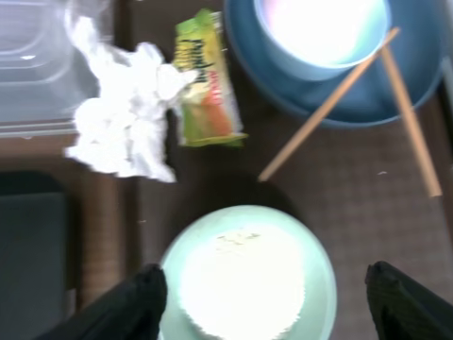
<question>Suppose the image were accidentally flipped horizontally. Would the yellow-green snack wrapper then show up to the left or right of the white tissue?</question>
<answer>left</answer>
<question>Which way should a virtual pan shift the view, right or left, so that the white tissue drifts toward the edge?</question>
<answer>right</answer>
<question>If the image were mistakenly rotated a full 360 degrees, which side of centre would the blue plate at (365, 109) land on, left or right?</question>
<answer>right</answer>
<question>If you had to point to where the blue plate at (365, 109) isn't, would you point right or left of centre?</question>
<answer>left</answer>
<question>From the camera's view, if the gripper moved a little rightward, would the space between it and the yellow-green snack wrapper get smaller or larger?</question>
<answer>larger</answer>
